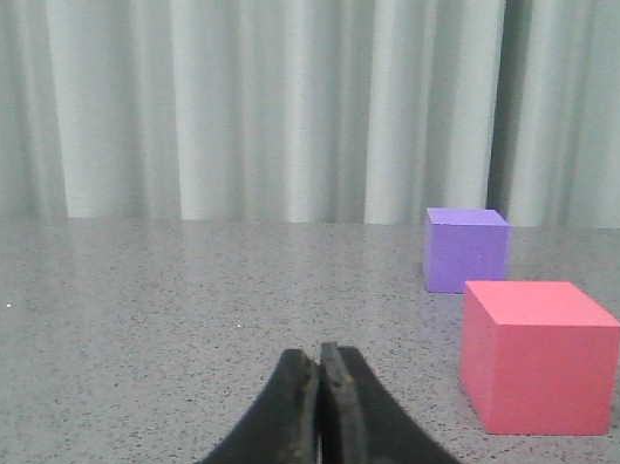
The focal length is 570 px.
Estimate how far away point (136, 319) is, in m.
0.425
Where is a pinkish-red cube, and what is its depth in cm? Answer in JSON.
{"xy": [539, 357], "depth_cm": 27.9}
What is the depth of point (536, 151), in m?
0.682
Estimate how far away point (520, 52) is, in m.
0.666
